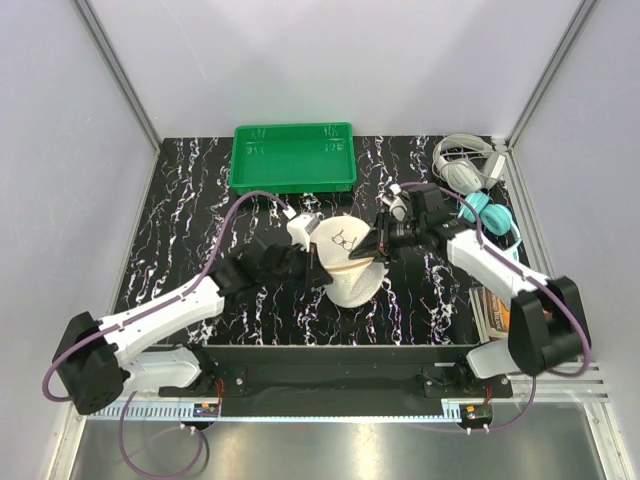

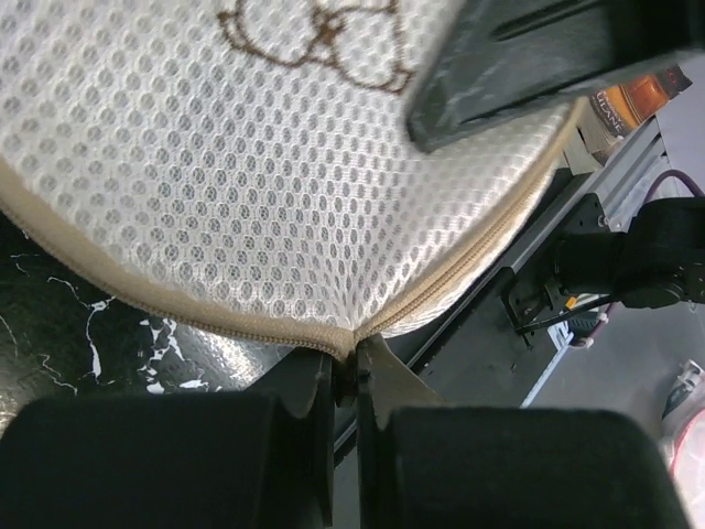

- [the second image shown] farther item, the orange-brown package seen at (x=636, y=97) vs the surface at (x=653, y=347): the surface at (x=653, y=347)
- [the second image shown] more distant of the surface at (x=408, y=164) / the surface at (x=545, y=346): the surface at (x=545, y=346)
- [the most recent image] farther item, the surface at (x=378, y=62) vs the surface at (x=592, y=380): the surface at (x=592, y=380)
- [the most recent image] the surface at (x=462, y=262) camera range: 11.9 centimeters
